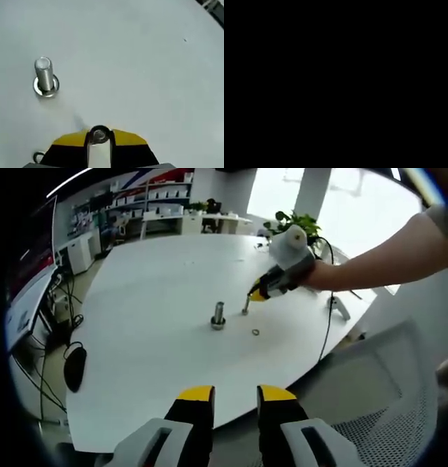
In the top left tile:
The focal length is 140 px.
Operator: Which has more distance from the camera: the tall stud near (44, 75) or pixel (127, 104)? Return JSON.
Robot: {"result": "pixel (127, 104)"}
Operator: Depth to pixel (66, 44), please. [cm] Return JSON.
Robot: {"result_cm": 23.3}
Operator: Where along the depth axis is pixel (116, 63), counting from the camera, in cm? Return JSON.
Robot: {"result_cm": 25.0}
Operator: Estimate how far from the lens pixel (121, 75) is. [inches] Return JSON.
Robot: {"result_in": 9.5}
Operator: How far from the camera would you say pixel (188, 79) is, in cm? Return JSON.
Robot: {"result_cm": 29.9}
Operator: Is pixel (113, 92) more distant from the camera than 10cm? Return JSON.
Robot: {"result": true}
